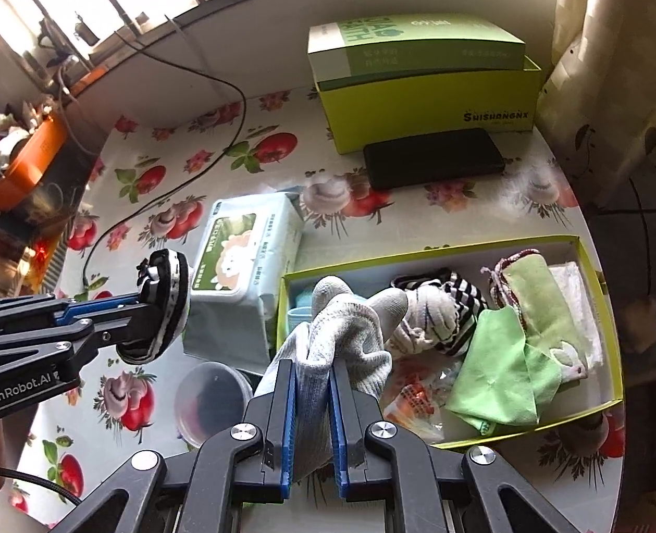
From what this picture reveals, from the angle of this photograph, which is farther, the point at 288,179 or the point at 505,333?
the point at 288,179

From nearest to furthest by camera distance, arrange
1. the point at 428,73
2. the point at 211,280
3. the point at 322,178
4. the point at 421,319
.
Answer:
1. the point at 421,319
2. the point at 211,280
3. the point at 428,73
4. the point at 322,178

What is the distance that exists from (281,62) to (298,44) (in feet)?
0.154

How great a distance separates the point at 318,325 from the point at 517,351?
0.160 m

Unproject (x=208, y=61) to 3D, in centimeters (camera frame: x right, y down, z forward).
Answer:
(-19.6, -35.5, 43.8)

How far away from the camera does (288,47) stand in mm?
423

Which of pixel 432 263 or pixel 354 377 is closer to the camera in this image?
pixel 354 377

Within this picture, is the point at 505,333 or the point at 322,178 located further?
the point at 322,178

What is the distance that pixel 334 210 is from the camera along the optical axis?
13.81 inches

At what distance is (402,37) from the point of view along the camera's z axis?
0.264 metres

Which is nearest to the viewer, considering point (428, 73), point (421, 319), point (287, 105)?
point (421, 319)

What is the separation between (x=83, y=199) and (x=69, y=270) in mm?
135

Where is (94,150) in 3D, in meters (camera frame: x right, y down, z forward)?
(-0.526, -0.276, 0.556)

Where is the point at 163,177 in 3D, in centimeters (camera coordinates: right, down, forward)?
(-28.1, -15.8, 48.9)

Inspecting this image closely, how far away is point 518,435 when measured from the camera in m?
0.172

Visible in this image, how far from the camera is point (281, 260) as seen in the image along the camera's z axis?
0.280 metres

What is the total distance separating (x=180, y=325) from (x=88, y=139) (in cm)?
67.4

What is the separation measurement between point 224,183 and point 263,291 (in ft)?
0.798

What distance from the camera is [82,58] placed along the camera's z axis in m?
0.388

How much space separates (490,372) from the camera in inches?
7.98

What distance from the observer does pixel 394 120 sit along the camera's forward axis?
0.349m

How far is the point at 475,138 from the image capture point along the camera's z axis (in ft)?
1.124

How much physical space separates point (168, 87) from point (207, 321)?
0.479 m
